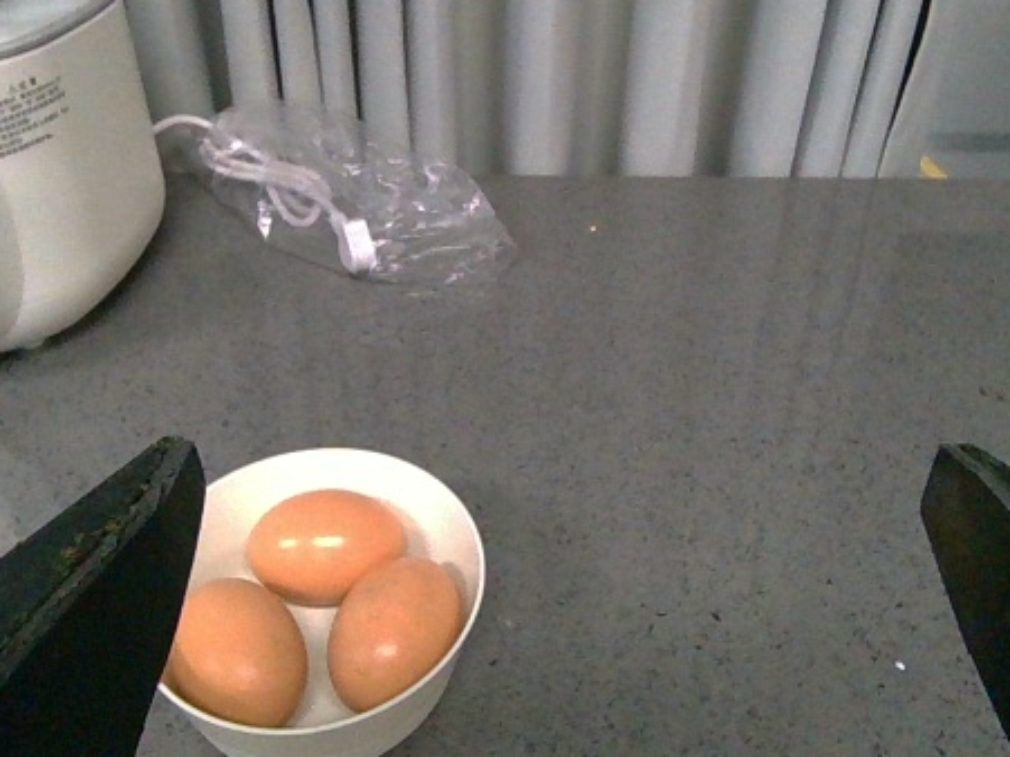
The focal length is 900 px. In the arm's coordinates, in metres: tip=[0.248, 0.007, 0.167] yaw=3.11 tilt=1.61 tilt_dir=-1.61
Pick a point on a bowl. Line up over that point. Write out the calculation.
Bowl: at (328, 737)
Where the gripper would land: below the picture
Error right in the picture ≈ -0.057 m
Error up in the picture ≈ 0.086 m
Picture right, in the arm's axes = (cos(yaw), sin(yaw)) = (cos(3.11), sin(3.11)) = (-1.000, 0.032)
Picture up, in the arm's axes = (-sin(yaw), cos(yaw)) = (-0.032, -1.000)
Move = error right × picture right + error up × picture up = -0.057 × (-1.000, 0.032) + 0.086 × (-0.032, -1.000) = (0.054, -0.088) m
New position = tip + move = (0.248, 0.007) + (0.054, -0.088) = (0.302, -0.081) m
Length of the move = √(0.054² + (-0.088)²) = 0.103 m
Lined up to begin with (within 0.02 m)? 0.103 ≥ 0.02, so no
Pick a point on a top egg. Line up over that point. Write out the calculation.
Top egg: at (319, 540)
Where the gripper would land: below the picture
Error right in the picture ≈ -0.070 m
Error up in the picture ≈ 0.160 m
Picture right, in the arm's axes = (cos(yaw), sin(yaw)) = (cos(3.11), sin(3.11)) = (-1.000, 0.032)
Picture up, in the arm's axes = (-sin(yaw), cos(yaw)) = (-0.032, -1.000)
Move = error right × picture right + error up × picture up = -0.070 × (-1.000, 0.032) + 0.160 × (-0.032, -1.000) = (0.065, -0.162) m
New position = tip + move = (0.248, 0.007) + (0.065, -0.162) = (0.313, -0.155) m
Length of the move = √(0.065² + (-0.162)²) = 0.175 m
Lined up to begin with (within 0.02 m)? 0.175 ≥ 0.02, so no
